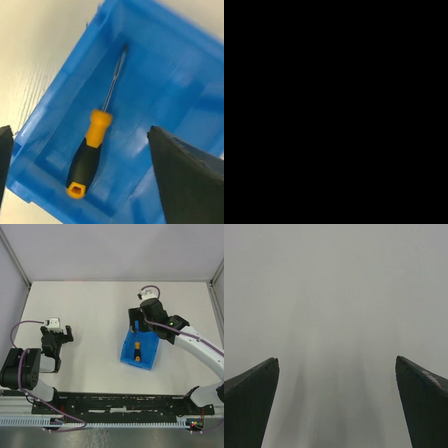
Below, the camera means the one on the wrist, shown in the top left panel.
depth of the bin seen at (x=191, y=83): 31.4 cm
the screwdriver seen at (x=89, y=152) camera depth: 30.9 cm
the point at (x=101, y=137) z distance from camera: 31.2 cm
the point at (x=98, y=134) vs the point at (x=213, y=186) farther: The point at (x=98, y=134)
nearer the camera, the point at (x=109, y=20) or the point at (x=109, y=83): The point at (x=109, y=20)
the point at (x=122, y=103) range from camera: 32.1 cm
